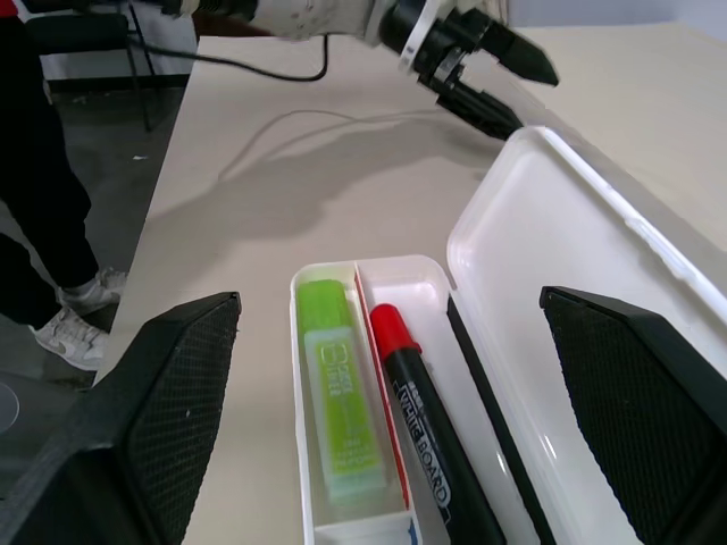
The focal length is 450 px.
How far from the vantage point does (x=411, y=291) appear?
261 millimetres

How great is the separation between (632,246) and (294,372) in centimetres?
14.2

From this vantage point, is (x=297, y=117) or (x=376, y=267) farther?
(x=297, y=117)

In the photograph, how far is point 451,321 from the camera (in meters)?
0.241

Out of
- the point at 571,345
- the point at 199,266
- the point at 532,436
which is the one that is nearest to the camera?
the point at 571,345

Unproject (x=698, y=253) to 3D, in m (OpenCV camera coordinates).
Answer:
(0.232, -0.013, 0.303)

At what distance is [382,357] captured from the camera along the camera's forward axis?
8.42 inches

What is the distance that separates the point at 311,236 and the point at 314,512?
0.618 feet

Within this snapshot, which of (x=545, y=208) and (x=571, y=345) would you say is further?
(x=545, y=208)

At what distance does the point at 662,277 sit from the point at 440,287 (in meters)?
0.129

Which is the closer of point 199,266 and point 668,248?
point 668,248

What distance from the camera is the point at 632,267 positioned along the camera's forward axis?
148mm

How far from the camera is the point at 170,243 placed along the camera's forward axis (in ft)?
1.031

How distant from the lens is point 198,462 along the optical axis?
0.242 ft

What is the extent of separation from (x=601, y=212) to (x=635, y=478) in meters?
0.118

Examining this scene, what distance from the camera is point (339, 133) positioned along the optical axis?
42.6 cm

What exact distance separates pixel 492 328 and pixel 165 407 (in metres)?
0.180

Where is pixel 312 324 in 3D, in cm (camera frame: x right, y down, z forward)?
(-2.2, 2.5, 21.9)

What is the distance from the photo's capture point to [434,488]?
16.8 centimetres

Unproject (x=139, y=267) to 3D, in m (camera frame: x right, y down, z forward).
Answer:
(-0.147, -0.003, 0.297)

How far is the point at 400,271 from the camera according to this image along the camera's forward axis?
260 mm

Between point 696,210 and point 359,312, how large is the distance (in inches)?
11.22

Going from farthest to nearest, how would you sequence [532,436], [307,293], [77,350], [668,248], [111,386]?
[77,350] > [307,293] > [532,436] > [668,248] > [111,386]
